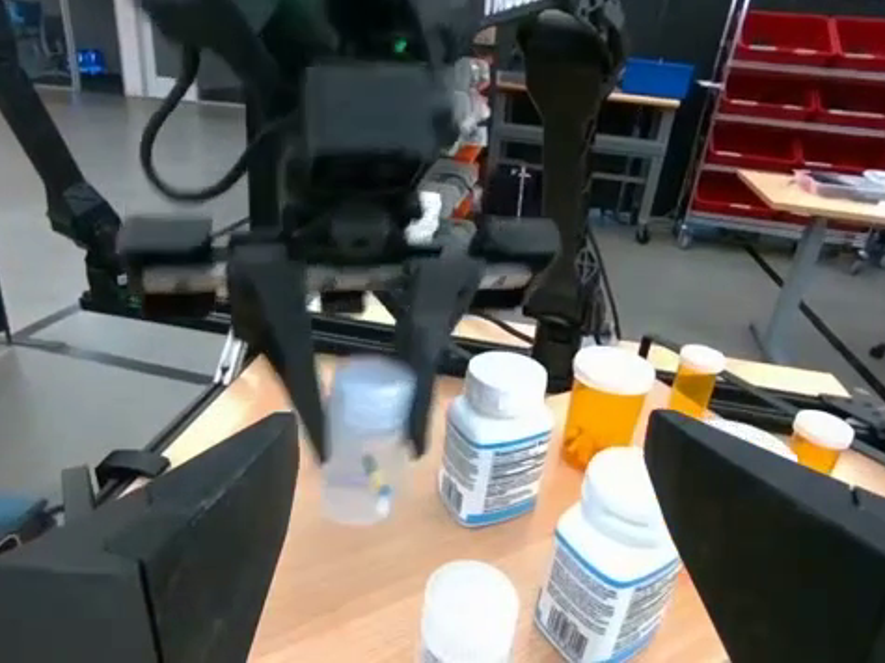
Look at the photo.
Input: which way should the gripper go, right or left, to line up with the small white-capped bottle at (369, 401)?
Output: left
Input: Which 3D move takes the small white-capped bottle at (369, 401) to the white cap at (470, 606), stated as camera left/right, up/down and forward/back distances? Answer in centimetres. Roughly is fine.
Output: 3 cm to the right; 6 cm down; 2 cm back
